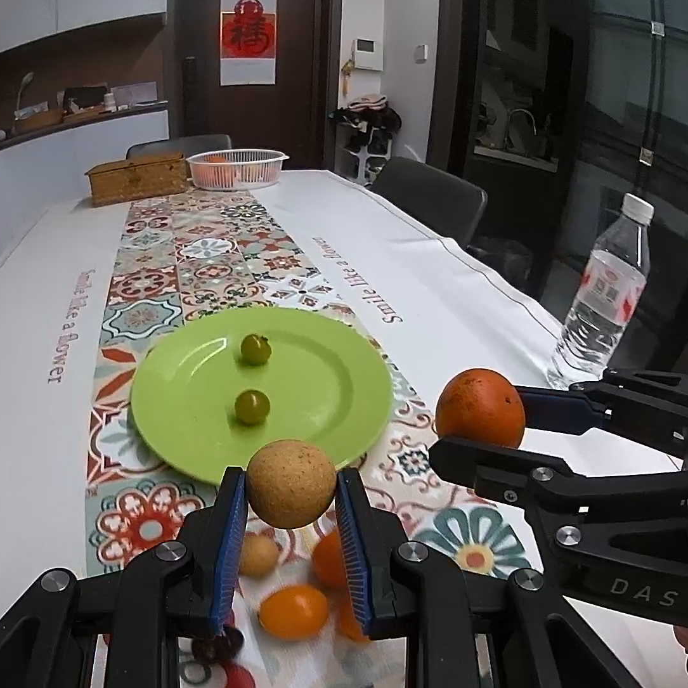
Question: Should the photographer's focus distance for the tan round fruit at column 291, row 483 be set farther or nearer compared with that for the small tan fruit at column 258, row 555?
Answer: nearer

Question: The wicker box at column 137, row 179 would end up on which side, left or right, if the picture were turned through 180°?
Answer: right

